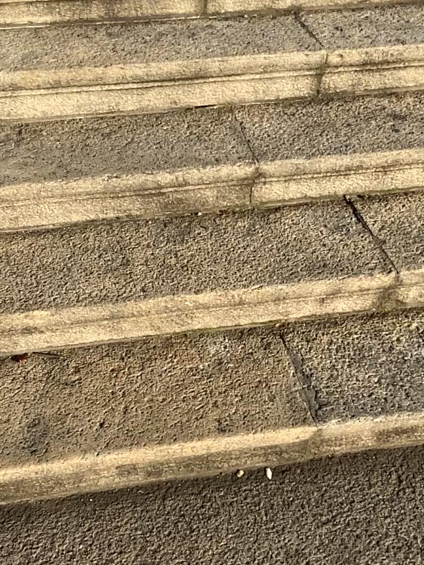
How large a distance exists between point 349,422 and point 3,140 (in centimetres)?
109

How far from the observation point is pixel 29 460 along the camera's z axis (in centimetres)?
149

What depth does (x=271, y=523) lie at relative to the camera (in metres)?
1.53

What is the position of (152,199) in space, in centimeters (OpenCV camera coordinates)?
(-14, -20, 190)

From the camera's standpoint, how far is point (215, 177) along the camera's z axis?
190 cm

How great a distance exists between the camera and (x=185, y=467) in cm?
157

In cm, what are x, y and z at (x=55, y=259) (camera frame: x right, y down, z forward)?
(-36, -5, 181)

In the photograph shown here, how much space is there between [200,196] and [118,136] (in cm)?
28

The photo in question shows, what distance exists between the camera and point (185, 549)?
1471 millimetres

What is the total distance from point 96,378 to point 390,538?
2.24ft

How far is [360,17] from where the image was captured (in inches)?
90.4

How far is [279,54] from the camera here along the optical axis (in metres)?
2.12

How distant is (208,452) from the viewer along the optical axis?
1.55 m

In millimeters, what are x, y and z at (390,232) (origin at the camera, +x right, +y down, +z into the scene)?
(426, -117, 1897)

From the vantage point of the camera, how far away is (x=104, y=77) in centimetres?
206
